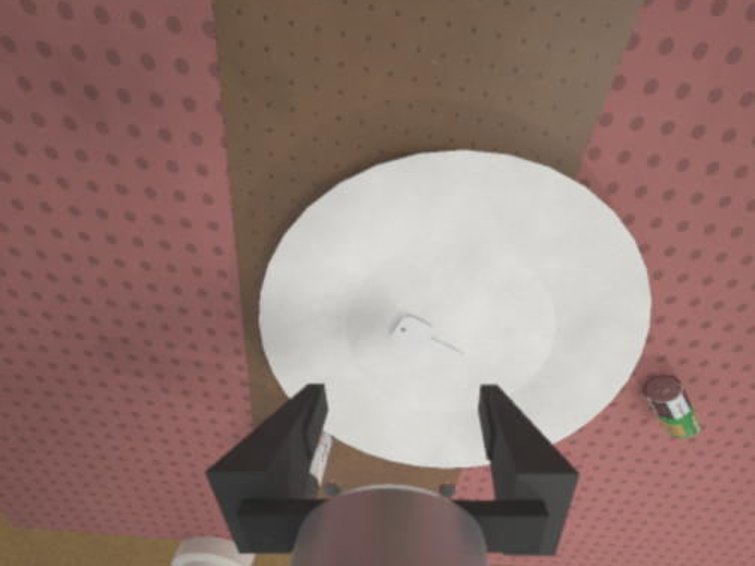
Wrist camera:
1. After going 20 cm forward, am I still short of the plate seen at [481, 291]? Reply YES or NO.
NO
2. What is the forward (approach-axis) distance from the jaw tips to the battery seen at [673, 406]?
about 7.6 cm
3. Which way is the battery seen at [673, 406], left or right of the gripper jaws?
right
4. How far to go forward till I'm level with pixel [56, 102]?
about 9.4 cm
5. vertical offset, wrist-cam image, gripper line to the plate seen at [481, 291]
up by 1.1 cm
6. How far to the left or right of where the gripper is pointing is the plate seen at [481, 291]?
right by 5.0 cm
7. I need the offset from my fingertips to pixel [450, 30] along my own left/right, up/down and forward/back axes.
right by 2.2 cm, up by 15.5 cm, forward by 8.8 cm
